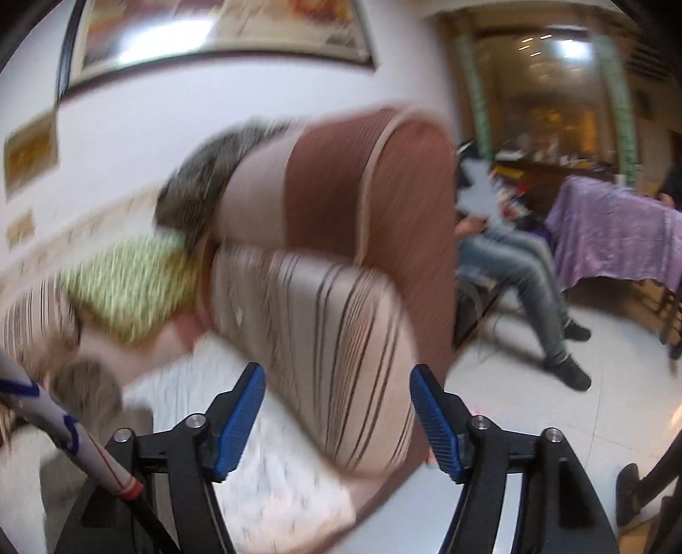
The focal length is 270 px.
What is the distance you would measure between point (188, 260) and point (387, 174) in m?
0.749

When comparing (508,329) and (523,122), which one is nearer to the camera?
(508,329)

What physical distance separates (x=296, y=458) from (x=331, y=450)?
0.108 meters

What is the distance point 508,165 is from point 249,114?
1.983 m

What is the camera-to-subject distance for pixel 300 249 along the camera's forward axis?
0.374 metres

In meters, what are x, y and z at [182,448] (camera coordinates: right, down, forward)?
(-0.048, 0.050, 0.058)

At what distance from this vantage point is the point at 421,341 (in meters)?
0.381

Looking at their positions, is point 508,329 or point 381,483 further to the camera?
point 508,329

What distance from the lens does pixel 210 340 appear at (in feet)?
2.711

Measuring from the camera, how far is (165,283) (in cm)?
72.0

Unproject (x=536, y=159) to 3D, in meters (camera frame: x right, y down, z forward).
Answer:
(1.589, -0.993, 1.623)

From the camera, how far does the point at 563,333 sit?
841mm

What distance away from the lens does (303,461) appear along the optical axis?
1.284 ft

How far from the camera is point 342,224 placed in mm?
305

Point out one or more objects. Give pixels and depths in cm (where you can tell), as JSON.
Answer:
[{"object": "seated person", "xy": [525, 265], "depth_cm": 80.4}, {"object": "jacket", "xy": [84, 388]}, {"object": "striped cushion", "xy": [336, 344], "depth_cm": 28.5}, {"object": "purple-covered table", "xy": [623, 230]}]

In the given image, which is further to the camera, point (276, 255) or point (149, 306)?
point (149, 306)

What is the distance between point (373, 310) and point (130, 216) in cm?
107.7

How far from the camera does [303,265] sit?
34.1cm
